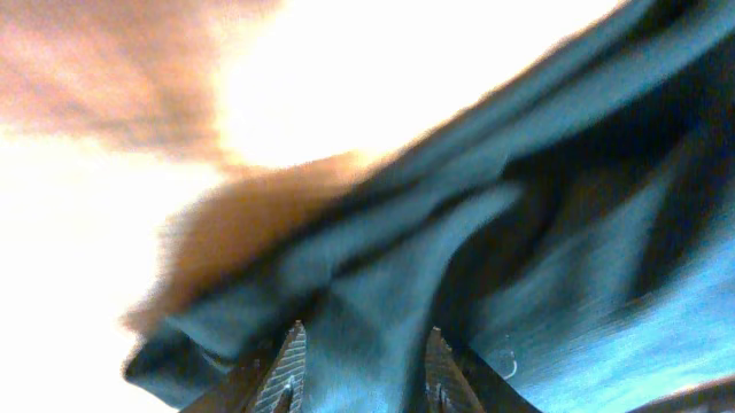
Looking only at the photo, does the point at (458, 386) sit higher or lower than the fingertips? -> lower
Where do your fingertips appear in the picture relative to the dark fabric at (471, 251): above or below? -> below
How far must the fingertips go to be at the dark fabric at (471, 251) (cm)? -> 6.4 cm
